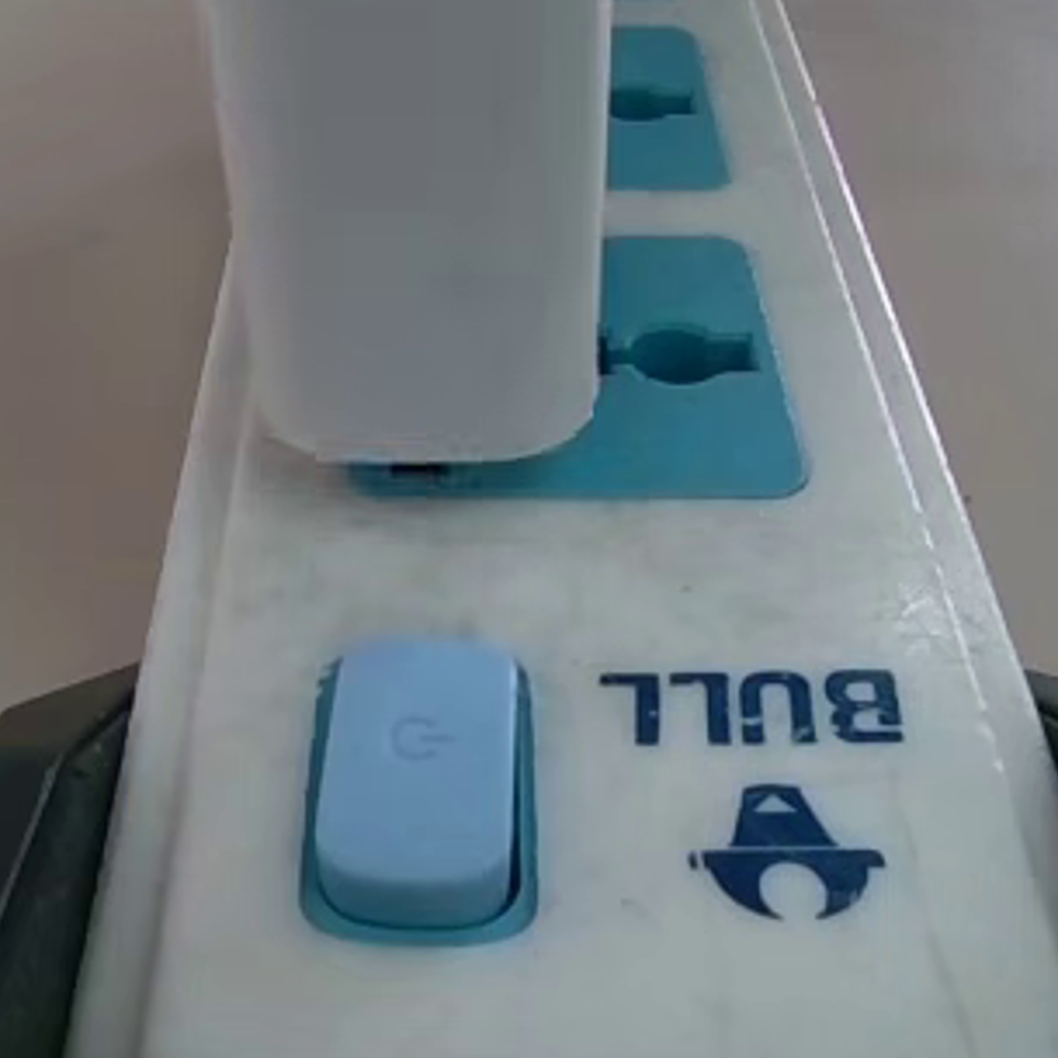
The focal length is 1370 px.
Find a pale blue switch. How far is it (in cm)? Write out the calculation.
Position in the image: (414, 823)
Endpoints: (317, 783), (515, 783)
Apparent span = 515 - 317 = 198 px
Actual span: about 1.1 cm
Depth = focal length * actual span / apparent span = 1370 * 1.1 / 198 = 7.6 cm
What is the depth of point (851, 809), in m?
0.079
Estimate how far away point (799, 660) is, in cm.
8.7
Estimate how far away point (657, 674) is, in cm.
8.7
